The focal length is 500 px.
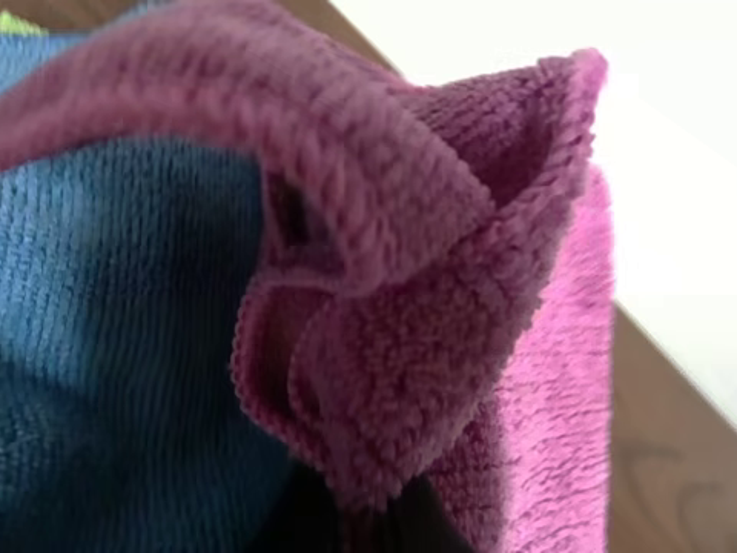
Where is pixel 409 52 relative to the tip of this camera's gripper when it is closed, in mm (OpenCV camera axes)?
(28, -159, 185)

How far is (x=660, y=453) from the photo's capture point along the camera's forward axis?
397 millimetres

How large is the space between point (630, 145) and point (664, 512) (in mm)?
279

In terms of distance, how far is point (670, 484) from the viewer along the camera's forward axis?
1.307 feet

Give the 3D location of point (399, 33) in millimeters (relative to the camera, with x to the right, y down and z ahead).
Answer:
(17, -132, 271)

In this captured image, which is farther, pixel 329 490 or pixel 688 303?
pixel 688 303

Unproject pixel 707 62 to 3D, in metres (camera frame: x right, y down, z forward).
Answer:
(0.177, -0.113, 0.267)

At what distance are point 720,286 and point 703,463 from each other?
168 mm

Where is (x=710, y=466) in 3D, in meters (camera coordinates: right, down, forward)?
(0.303, 0.168, 0.451)

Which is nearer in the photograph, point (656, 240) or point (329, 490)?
point (329, 490)

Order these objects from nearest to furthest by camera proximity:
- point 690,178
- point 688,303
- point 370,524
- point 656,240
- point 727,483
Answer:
1. point 370,524
2. point 690,178
3. point 656,240
4. point 688,303
5. point 727,483

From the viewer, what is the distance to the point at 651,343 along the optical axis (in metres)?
0.416

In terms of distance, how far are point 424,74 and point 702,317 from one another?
0.308 metres

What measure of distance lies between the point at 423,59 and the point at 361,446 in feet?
0.852

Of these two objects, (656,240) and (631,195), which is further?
(656,240)

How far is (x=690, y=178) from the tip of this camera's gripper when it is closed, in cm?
31.9

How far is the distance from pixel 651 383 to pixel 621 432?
2.65 inches

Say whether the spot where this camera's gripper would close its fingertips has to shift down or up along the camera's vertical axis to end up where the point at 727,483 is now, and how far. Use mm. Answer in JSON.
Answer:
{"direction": "down", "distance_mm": 156}

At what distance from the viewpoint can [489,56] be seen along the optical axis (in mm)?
283

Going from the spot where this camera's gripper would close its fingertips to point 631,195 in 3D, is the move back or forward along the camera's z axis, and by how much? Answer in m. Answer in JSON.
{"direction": "forward", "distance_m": 0.244}

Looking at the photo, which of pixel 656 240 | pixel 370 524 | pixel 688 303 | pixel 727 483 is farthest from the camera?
pixel 727 483

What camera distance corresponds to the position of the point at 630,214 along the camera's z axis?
1.150ft

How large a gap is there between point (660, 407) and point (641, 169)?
0.665 ft

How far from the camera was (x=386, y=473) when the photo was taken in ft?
0.227

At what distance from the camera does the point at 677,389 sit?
433 millimetres

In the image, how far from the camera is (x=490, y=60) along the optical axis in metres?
0.285

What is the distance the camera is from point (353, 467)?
71 mm
